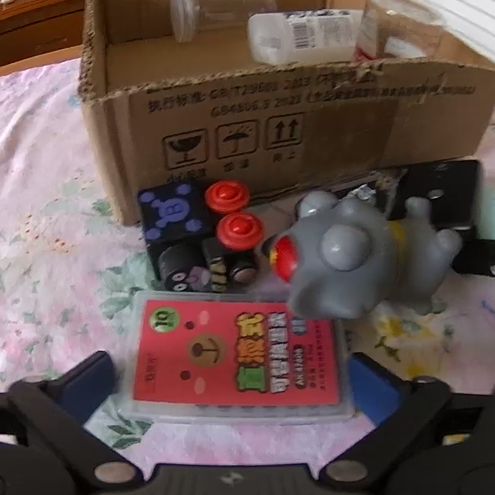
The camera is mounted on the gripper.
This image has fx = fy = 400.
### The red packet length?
around 8 centimetres

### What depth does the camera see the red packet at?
15 centimetres, roughly.

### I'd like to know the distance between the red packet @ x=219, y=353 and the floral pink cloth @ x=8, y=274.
Around 12 centimetres, point to point.

